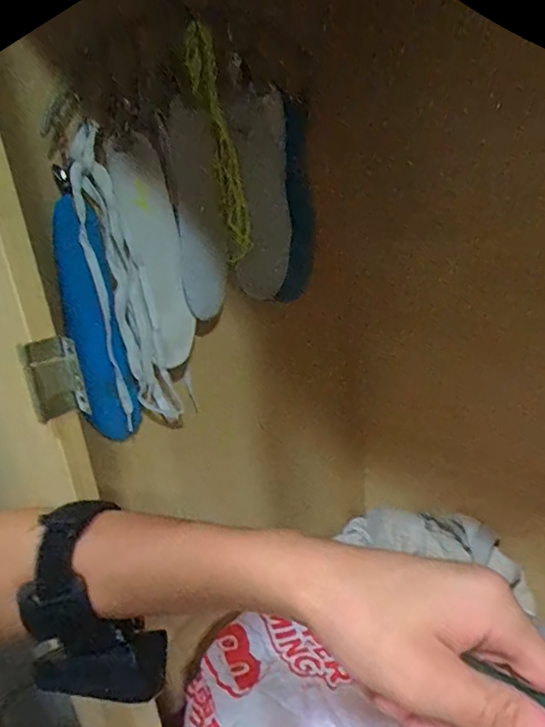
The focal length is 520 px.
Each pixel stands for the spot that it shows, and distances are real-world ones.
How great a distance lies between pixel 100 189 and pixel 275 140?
0.822 feet

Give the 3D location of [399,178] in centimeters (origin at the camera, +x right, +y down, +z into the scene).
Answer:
(19.5, -28.5, 79.2)

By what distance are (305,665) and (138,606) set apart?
44.5 cm

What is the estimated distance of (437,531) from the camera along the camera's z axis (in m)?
0.887

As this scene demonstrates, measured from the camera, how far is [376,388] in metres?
0.938

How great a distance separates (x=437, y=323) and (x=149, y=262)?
0.537 meters

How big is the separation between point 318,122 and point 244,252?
204 millimetres

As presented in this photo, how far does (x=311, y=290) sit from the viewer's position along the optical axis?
0.803 metres

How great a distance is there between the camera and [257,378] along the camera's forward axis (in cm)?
84.9

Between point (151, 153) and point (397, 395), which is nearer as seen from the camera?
point (151, 153)

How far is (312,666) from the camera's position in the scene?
62.9cm

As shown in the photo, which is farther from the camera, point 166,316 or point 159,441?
point 159,441

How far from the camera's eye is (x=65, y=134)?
1.641 ft

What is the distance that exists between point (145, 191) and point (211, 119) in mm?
126

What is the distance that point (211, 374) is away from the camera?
795 mm

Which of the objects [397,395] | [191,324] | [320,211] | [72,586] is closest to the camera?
[72,586]

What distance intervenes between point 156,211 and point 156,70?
0.472 feet

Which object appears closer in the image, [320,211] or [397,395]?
[320,211]

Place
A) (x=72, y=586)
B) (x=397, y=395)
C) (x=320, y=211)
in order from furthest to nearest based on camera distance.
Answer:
(x=397, y=395) > (x=320, y=211) > (x=72, y=586)

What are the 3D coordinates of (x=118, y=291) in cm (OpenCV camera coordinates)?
(-16.1, -7.5, 53.9)

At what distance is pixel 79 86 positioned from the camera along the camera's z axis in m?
0.488

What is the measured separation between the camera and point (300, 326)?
0.828 meters

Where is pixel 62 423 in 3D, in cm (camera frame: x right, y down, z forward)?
(-13.7, 3.9, 33.4)
